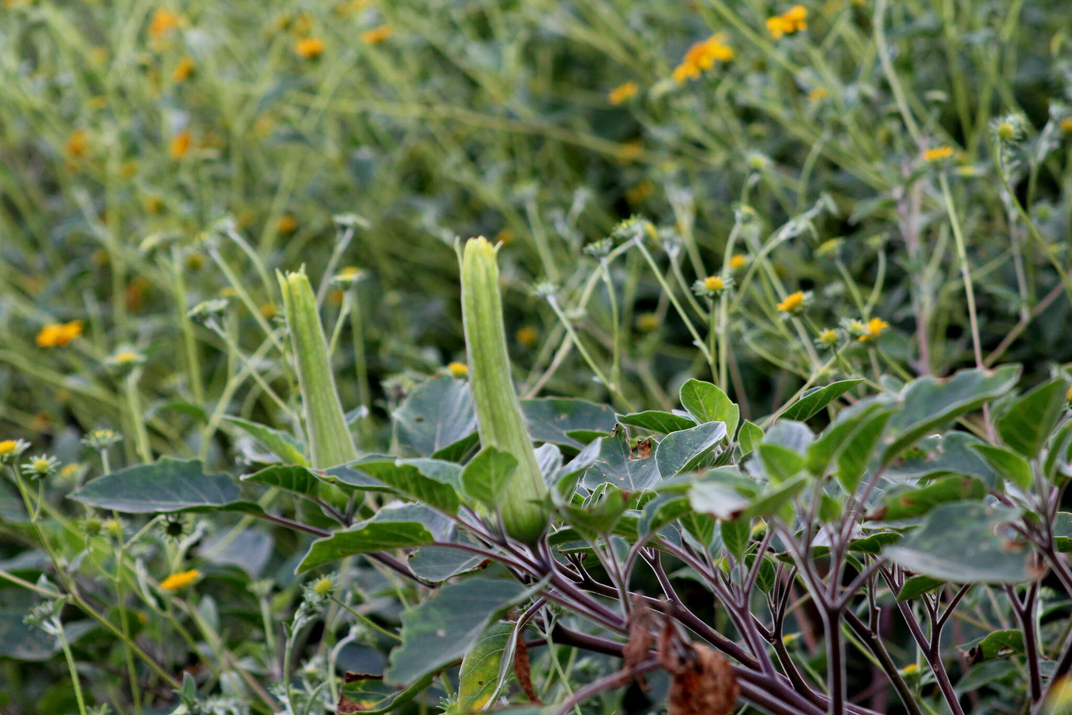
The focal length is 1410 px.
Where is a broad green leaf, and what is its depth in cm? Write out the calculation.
Location: (164, 489)
Endpoints: (70, 495), (260, 510)
Size in pixels = √((260 - 70)² + (510 - 495)²) = 191 px
Actual size ≈ 6.7 cm
Distance = focal length × actual size / size in pixels = 1410 × 6.7 / 191 = 49.5 cm
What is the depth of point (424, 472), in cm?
40.9
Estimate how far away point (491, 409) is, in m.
0.421
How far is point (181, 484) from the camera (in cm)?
49.5
